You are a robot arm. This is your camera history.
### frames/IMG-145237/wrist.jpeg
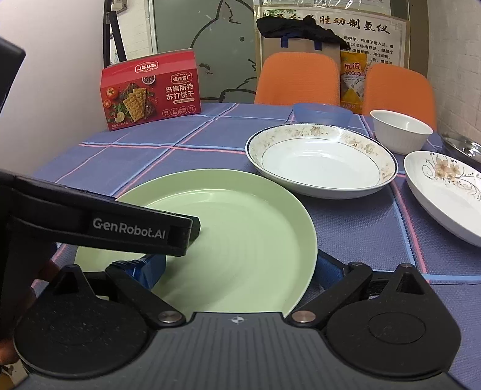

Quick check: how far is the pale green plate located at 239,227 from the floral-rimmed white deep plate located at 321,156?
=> About 172 mm apart.
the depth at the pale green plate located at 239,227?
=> Roughly 159 mm from the viewpoint.
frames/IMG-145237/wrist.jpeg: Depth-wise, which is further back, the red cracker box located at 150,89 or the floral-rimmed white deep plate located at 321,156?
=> The red cracker box is further away.
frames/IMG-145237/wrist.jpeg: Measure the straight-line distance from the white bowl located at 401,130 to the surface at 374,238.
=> Somewhere around 194 mm.
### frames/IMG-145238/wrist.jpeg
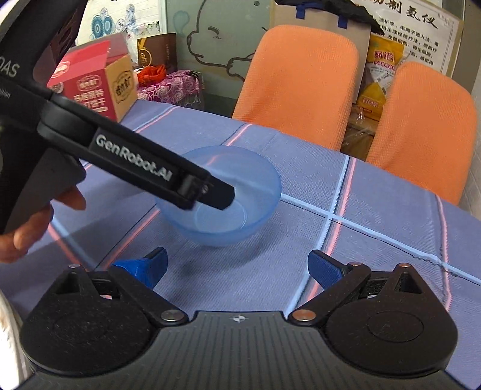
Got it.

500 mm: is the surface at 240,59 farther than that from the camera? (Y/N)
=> Y.
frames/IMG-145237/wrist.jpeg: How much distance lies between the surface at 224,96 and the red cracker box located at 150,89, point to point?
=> Looks like 1174 mm.
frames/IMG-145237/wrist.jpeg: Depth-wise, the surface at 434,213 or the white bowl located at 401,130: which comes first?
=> The surface at 434,213 is nearer the lens.
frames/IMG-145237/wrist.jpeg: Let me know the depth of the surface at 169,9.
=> Close to 1207 mm.
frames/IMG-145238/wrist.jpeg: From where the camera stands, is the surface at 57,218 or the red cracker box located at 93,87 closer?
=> The surface at 57,218 sits closer.
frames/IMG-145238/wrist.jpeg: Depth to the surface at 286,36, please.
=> I'd say 563 mm.
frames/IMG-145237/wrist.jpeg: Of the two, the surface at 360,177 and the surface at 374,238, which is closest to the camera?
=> That's the surface at 374,238.
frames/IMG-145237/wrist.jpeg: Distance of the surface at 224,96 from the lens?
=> That's 1509 mm.
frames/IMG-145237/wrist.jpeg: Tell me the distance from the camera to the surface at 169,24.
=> 1288 mm from the camera.
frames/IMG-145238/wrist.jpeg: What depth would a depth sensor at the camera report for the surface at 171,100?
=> About 1164 mm from the camera.
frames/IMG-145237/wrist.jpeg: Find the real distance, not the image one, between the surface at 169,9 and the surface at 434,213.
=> About 1885 mm apart.
